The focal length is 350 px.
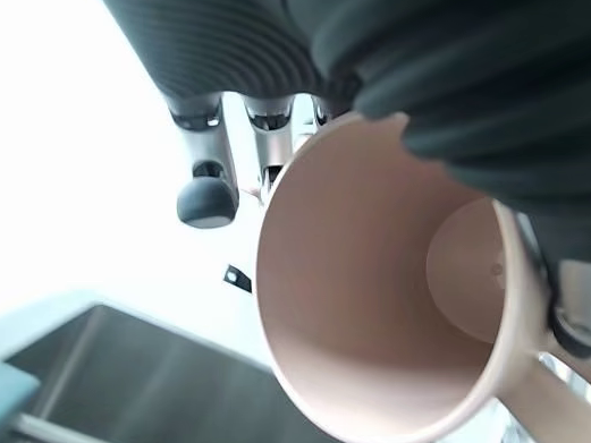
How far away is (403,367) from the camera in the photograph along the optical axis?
0.113 metres

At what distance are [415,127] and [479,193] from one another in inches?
3.17

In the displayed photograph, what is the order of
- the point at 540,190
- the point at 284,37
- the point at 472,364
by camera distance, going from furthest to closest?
the point at 472,364 > the point at 284,37 > the point at 540,190

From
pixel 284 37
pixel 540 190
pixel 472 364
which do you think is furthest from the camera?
pixel 472 364

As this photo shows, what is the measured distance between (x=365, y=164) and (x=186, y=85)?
5.4cm

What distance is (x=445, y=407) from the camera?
0.090 meters

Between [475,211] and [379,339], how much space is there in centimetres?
6.3

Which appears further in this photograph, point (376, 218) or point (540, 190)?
point (376, 218)

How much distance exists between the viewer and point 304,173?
0.112 m

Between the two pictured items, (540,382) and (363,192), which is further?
(363,192)

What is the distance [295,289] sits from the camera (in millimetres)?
121

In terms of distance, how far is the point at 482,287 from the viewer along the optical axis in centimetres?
13.1

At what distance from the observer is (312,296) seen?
0.123 m

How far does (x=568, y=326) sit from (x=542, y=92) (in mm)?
58

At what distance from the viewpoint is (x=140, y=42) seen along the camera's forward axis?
0.084 m

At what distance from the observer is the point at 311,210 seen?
0.119 m

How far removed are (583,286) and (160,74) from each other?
0.105 m

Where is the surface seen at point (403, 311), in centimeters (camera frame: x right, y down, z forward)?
(4.3, 3.6, 13.5)

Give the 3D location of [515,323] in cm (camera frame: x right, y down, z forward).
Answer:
(4.3, 2.0, 6.4)

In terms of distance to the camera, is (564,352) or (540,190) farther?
(564,352)

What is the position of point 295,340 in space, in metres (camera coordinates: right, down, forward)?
(0.000, 0.039, 0.113)

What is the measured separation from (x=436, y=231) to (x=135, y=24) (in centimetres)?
12.0

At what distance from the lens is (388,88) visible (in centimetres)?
5.8
